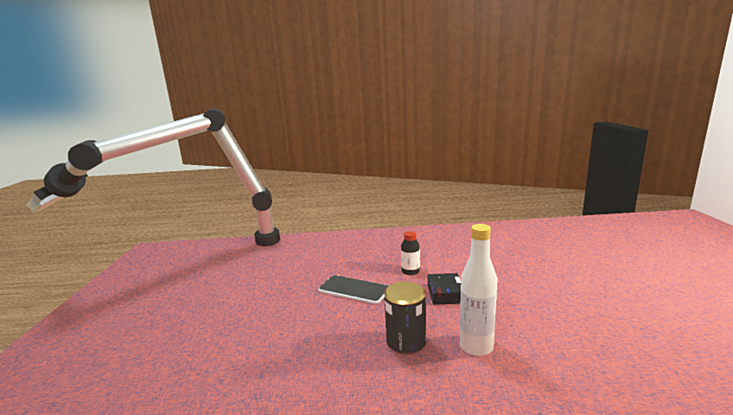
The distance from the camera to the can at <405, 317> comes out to 693 millimeters.
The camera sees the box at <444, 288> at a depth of 870 millimeters.
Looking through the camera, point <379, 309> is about 862 millimeters away.
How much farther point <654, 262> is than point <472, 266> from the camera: 315 millimeters.
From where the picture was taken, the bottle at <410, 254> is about 975 millimeters away.
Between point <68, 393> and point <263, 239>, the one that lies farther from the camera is point <263, 239>.
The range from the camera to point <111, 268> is 1126 millimeters.
